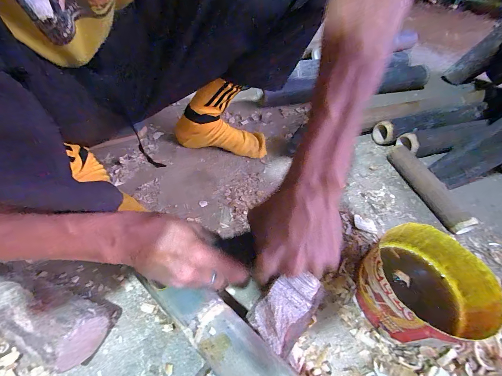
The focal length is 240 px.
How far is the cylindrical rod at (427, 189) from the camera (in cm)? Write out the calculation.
Edge pixels: (390, 149), (468, 231)
Actual size ≈ 24.9 cm
Size in pixels = √((468 - 390)² + (231 - 149)²) = 113 px
Distance = focal length × actual size / size in pixels = 240 × 24.9 / 113 = 52.9 cm
